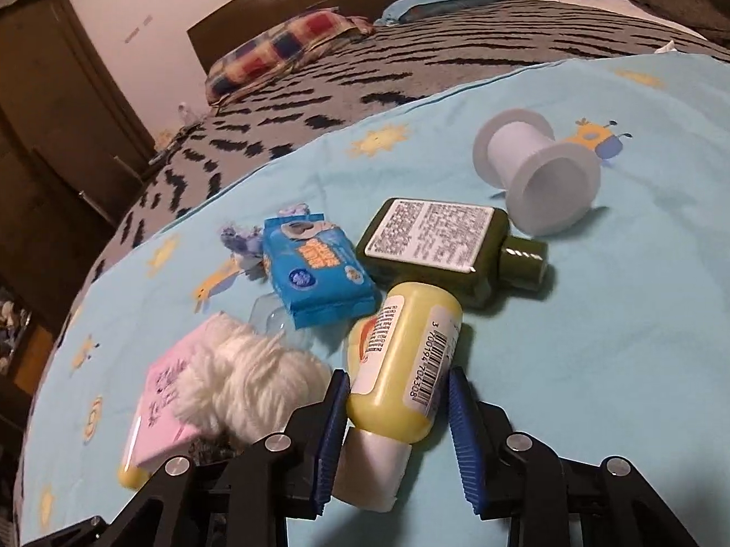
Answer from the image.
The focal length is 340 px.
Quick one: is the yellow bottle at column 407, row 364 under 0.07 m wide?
Yes.
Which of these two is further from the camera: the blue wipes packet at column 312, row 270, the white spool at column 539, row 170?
The blue wipes packet.
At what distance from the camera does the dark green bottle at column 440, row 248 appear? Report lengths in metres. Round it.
About 0.13 m.
